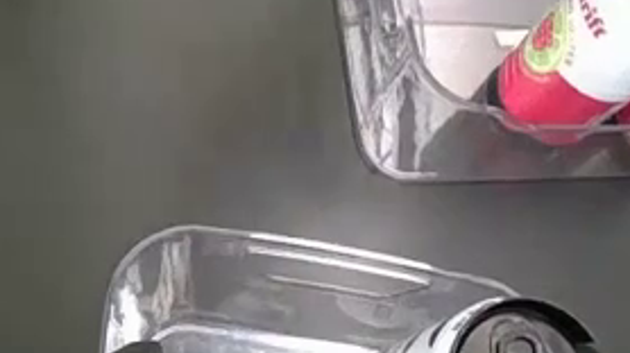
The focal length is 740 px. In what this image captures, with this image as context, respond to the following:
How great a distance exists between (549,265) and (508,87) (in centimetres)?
10.3

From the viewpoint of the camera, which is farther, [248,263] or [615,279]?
[615,279]

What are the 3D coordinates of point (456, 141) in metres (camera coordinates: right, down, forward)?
(0.071, -0.017, 0.376)

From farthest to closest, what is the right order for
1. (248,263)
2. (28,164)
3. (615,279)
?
(615,279)
(28,164)
(248,263)

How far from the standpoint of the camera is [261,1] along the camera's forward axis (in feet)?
1.417

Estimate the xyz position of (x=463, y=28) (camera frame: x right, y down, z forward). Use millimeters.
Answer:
(91, -90, 465)

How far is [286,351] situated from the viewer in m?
0.356

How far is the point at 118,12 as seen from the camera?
40.7cm

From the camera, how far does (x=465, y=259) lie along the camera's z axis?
1.318ft

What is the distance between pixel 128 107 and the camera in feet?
1.268

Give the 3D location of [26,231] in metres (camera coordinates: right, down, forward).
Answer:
(-0.139, 0.027, 0.349)

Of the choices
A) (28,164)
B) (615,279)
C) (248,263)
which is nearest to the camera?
(248,263)

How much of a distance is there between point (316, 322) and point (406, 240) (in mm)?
80

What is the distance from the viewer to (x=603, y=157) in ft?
1.376

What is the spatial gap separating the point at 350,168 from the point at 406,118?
43 mm

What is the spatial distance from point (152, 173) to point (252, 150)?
0.054 m

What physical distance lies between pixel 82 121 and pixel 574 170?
0.272 meters

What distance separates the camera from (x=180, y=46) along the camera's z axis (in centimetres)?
40.8

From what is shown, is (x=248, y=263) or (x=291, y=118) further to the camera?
(x=291, y=118)

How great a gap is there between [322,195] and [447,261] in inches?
3.02

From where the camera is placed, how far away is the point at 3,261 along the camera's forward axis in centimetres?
34.1

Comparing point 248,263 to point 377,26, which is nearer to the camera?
point 248,263

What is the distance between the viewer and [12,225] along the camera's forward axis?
349mm
